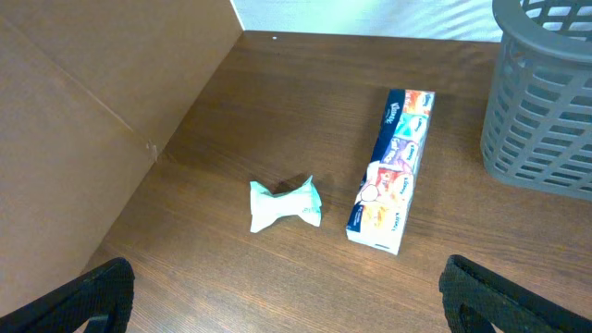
In the image, the sideways direction toward the basket near (x=537, y=126) for the gripper is right.
The horizontal direction the colourful long box near (x=375, y=229) must move in the image to reach the basket near (x=537, y=126) is right.
For the colourful long box near (x=375, y=229) versus the basket near (x=537, y=126) in the camera frame, the vertical direction is down.
